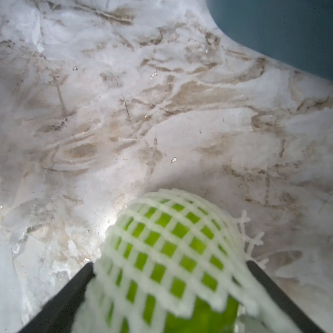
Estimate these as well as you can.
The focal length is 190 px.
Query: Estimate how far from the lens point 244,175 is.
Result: 4.8 inches.
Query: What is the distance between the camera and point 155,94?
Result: Roughly 5.3 inches from the viewpoint.
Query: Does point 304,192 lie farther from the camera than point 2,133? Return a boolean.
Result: False
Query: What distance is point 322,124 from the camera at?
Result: I'd estimate 4.5 inches.
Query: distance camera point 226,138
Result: Point 226,138 sits about 4.9 inches away.
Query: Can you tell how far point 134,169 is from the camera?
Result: Depth: 5.5 inches.
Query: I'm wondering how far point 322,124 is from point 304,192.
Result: My estimate is 1.6 inches.
